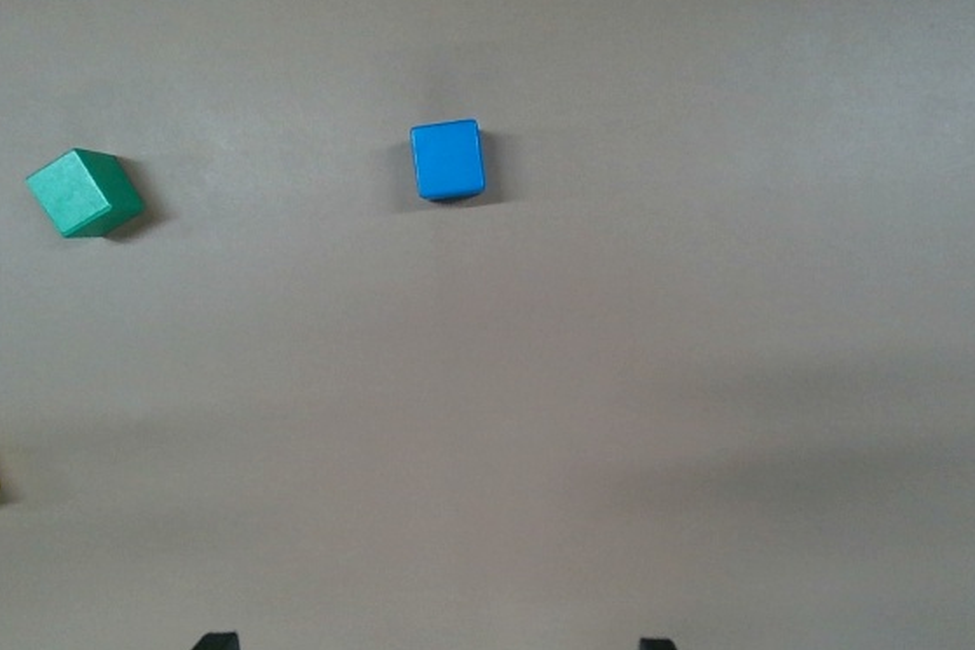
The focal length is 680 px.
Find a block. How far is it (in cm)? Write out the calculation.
Location: (86, 192)
Edge pixels: (48, 216), (123, 170)
Span in pixels = √((123 - 48)² + (216 - 170)²) = 88 px
Physical span ≈ 6.6 cm
Depth = focal length × physical span / span in pixels = 680 × 6.6 / 88 = 51.0 cm
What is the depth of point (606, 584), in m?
0.628
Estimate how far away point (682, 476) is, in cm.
59.9
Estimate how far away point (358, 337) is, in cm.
57.6
